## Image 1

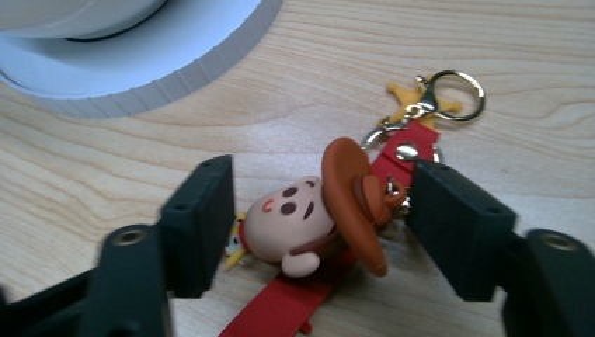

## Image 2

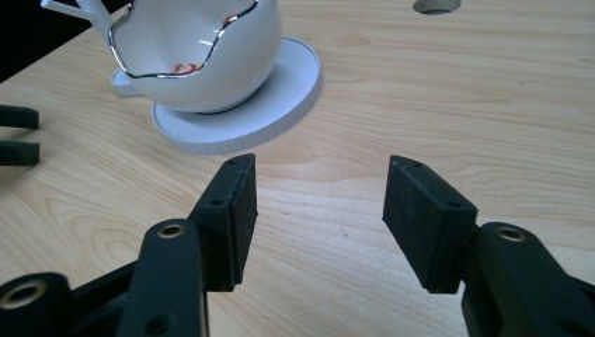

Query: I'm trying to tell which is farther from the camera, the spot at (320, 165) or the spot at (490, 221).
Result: the spot at (320, 165)
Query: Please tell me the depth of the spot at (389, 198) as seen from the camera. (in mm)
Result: 107 mm
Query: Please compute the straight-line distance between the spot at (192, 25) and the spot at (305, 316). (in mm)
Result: 272 mm
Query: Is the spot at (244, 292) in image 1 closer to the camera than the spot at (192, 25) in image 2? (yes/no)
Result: yes
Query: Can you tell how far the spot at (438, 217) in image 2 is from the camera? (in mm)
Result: 75 mm
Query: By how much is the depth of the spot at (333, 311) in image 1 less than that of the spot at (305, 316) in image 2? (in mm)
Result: 62 mm
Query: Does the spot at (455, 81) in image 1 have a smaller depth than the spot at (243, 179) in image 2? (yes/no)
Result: no
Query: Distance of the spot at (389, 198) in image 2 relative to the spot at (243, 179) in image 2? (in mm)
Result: 51 mm
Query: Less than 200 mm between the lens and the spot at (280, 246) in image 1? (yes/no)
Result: yes
